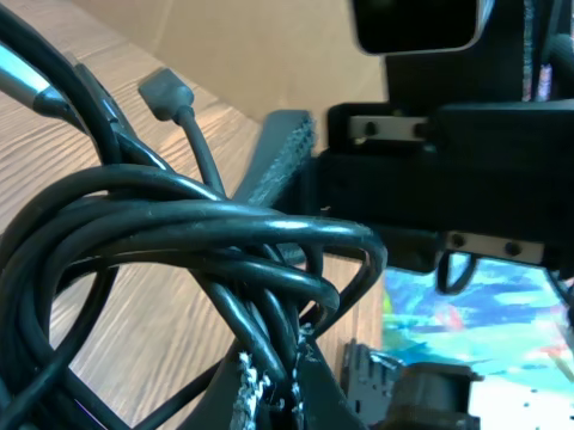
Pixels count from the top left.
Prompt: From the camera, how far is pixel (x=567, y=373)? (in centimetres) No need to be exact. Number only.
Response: 102

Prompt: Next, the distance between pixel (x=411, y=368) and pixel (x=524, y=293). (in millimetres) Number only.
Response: 727

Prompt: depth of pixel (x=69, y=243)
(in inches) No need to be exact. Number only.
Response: 3

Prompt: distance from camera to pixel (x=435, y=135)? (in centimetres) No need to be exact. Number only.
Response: 14

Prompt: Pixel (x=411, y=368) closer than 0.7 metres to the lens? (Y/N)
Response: Y

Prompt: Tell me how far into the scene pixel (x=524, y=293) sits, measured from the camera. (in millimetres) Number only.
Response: 914

